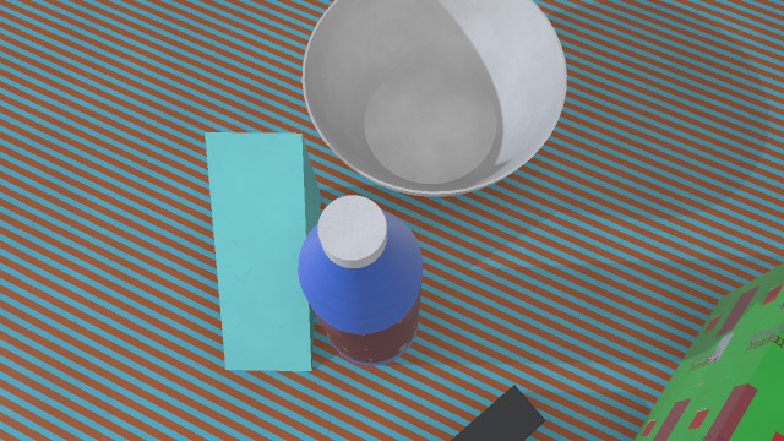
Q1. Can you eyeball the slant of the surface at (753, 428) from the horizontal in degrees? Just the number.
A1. 0

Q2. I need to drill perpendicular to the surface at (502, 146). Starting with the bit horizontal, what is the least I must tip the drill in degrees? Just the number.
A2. 31

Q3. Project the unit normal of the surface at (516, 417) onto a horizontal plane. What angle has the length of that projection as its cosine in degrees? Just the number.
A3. 90

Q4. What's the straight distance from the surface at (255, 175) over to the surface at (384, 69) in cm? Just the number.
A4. 16.3

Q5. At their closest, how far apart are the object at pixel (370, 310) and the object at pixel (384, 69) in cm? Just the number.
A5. 3.7

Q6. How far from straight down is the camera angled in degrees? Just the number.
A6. 19

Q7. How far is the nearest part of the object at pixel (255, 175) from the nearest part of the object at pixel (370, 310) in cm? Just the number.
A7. 0.8

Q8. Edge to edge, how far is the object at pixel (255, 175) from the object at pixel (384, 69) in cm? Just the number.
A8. 1.3

